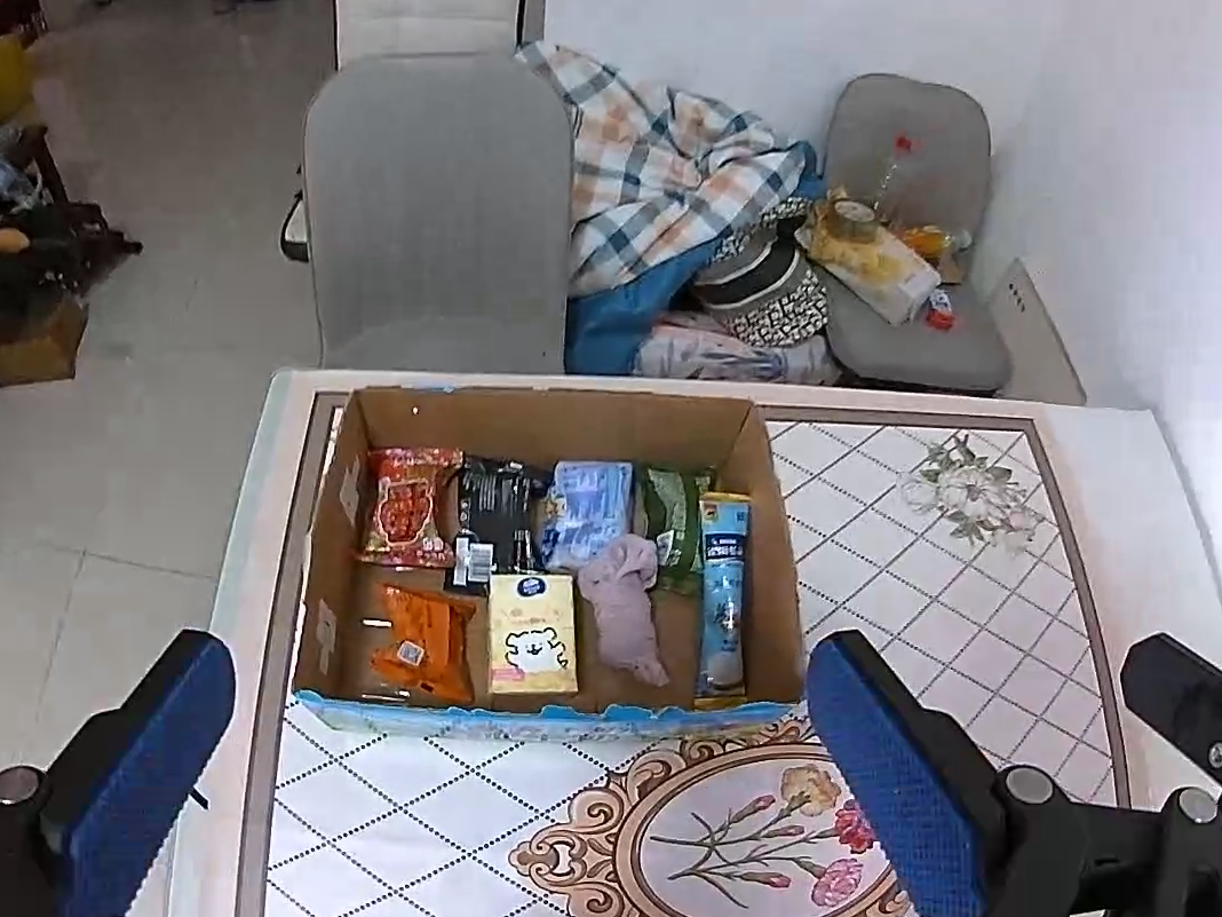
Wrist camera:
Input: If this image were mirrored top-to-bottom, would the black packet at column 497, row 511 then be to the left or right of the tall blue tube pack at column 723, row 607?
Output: left
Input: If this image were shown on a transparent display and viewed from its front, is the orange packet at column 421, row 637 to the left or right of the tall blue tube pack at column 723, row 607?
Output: left
